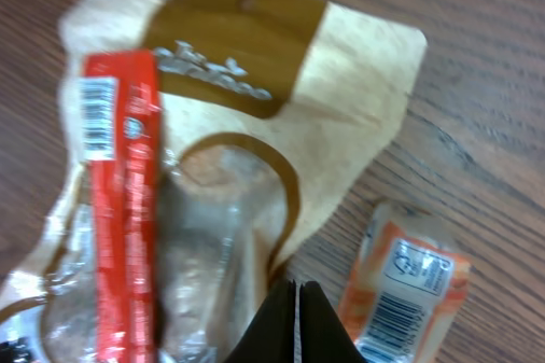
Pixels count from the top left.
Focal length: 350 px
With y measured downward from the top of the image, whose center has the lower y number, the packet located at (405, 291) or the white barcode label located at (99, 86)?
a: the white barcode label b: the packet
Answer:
a
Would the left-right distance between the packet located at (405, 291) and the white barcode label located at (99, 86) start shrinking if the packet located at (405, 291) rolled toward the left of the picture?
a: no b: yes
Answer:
b
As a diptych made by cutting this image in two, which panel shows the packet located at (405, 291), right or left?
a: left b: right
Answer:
b
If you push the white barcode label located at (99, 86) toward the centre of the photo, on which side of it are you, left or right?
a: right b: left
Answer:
b
